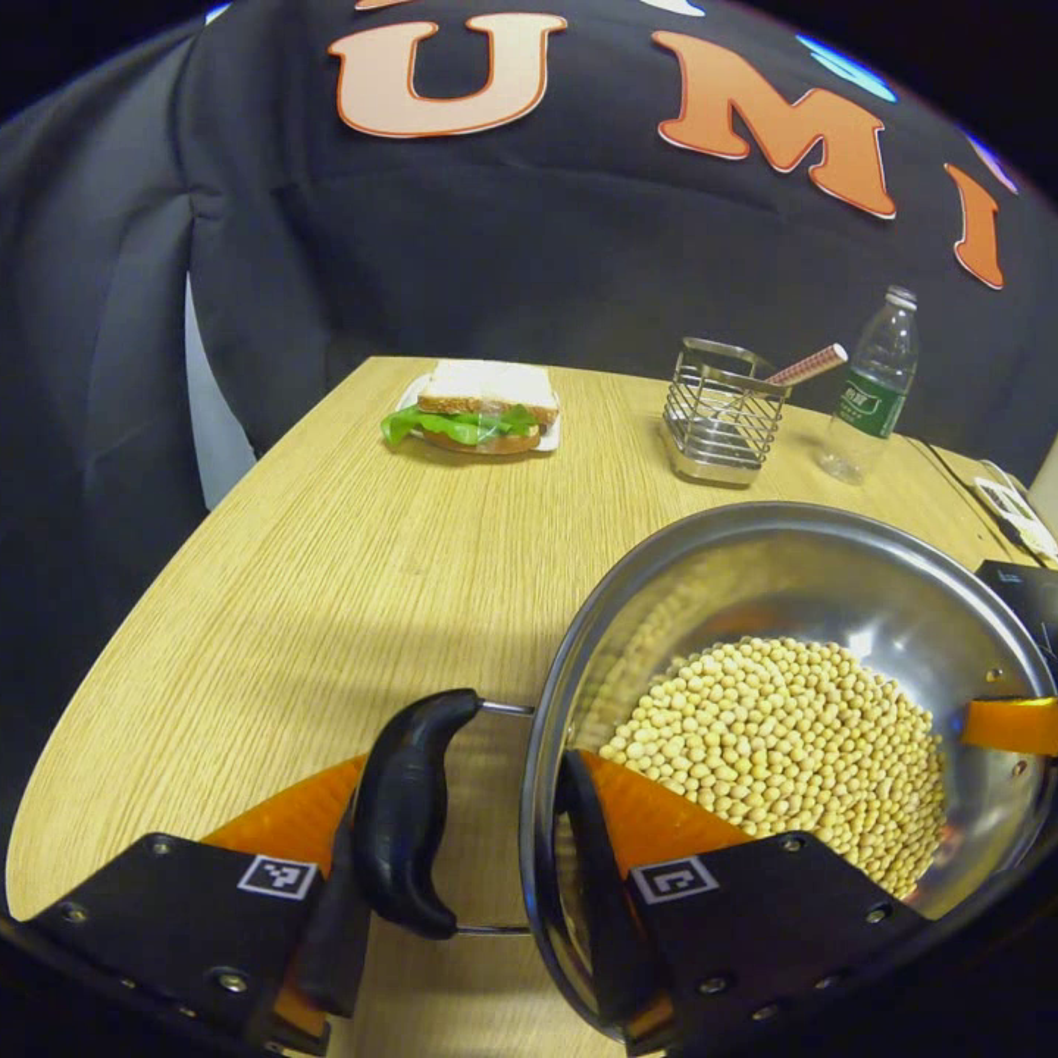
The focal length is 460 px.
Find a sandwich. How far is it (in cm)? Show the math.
Position in the image: (481, 409)
Edge pixels: (414, 401), (557, 414)
Size in the image = √((557 − 414)² + (414 − 401)²) = 144 px
True size ≈ 10.2 cm
Distance = focal length × true size / size in the image = 460 × 10.2 / 144 = 32.6 cm
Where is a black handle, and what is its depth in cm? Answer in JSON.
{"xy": [403, 776], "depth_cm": 9.6}
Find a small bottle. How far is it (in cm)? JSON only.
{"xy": [854, 428], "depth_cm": 30.6}
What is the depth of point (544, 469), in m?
0.32
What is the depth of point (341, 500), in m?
0.29
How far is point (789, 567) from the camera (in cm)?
17.3
